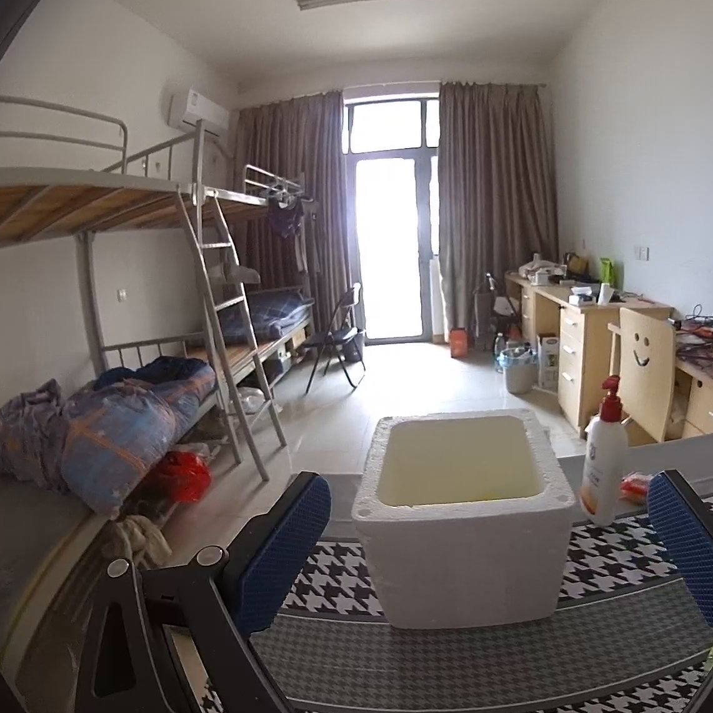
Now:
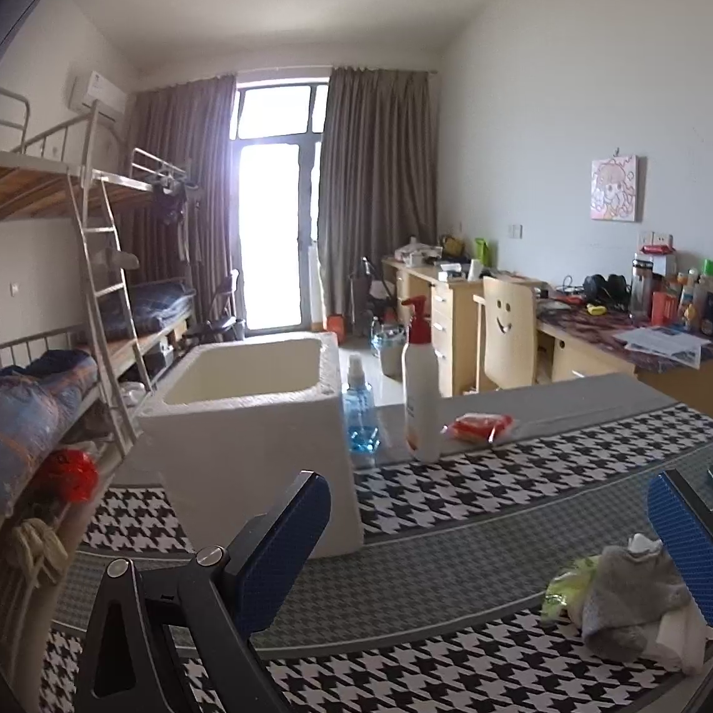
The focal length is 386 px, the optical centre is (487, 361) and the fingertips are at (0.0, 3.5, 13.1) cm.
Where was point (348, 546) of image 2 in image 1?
[542, 613]
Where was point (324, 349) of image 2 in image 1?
[531, 434]
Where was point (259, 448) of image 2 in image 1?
[489, 550]
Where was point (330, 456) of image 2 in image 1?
[555, 553]
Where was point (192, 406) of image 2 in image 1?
[420, 510]
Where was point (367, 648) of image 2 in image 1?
[561, 704]
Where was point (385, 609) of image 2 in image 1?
[576, 670]
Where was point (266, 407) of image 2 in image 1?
[505, 516]
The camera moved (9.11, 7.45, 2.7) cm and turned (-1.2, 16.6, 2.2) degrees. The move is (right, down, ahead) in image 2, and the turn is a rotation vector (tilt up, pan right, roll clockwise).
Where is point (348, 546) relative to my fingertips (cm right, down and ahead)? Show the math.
Same point in image 1: (542, 613)
Lens distortion: too large to triangulate
Depth ≈ 29.0 cm
Right of the camera ≈ -12.0 cm
Down from the camera ≈ 16.0 cm
Offset = (right, down, depth) − fingertips = (-12.0, 16.0, 29.0) − (0.0, 3.5, 13.1) = (-12.0, 12.5, 15.9) cm
Between the fingers? no
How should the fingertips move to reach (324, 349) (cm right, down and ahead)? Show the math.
Same point in image 1: (531, 434)
Lens distortion: too large to triangulate
Depth ≈ 33.8 cm
Right of the camera ≈ -15.2 cm
Down from the camera ≈ -1.1 cm
Offset = (right, down, depth) − fingertips = (-15.2, -1.1, 33.8) − (0.0, 3.5, 13.1) = (-15.2, -4.6, 20.7) cm
Between the fingers? no
